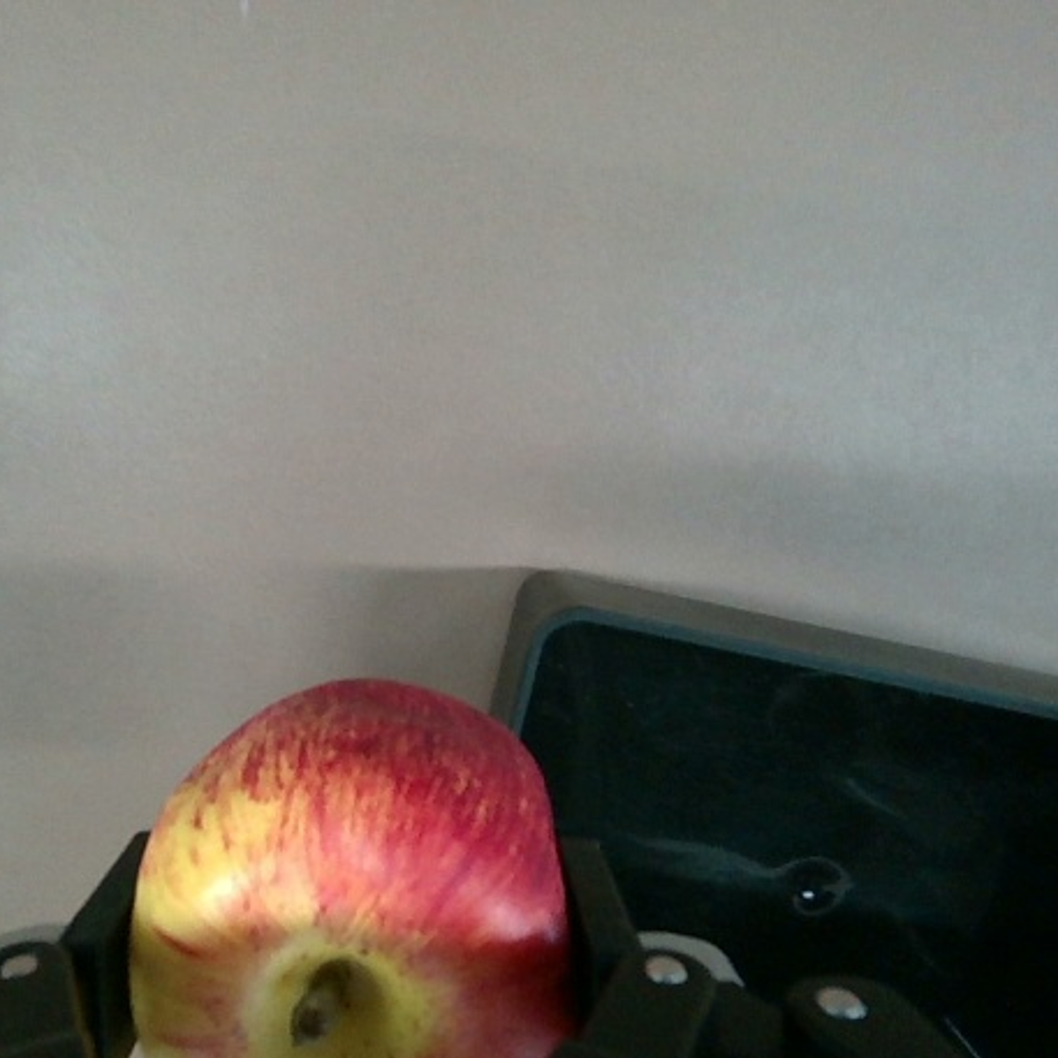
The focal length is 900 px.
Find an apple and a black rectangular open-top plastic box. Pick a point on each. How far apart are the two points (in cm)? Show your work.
Apple: at (350, 927), depth ~ 11.5 cm
Black rectangular open-top plastic box: at (813, 799), depth ~ 38.3 cm
Difference across the image ~ 18.5 cm
Depth difference = 38.3 - 11.5 = 26.8 cm
Distance = sqrt(difference across the image**2 + depth difference**2) = sqrt(18.5**2 + 26.8**2) = 32.6 cm
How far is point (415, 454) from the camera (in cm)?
35.5
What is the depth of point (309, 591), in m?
0.363
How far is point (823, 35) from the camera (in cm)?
33.4
